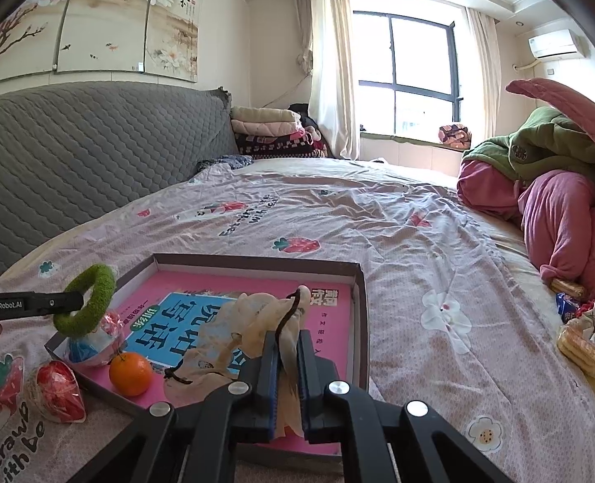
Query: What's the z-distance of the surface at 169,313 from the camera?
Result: 25.5 cm
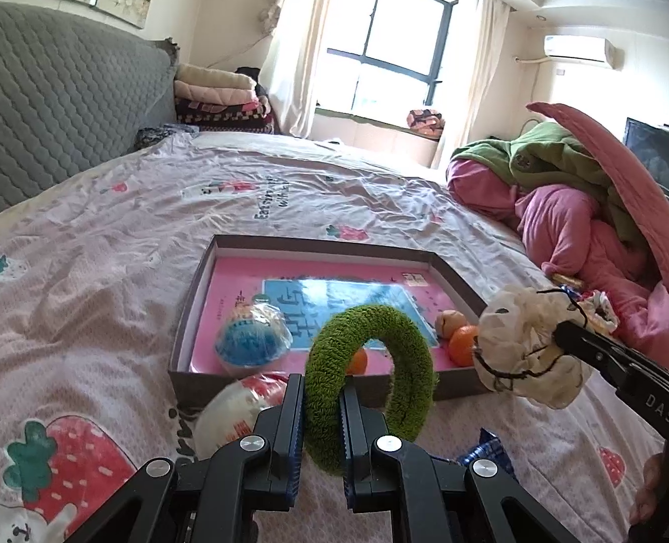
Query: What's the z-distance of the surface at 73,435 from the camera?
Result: 11.9 cm
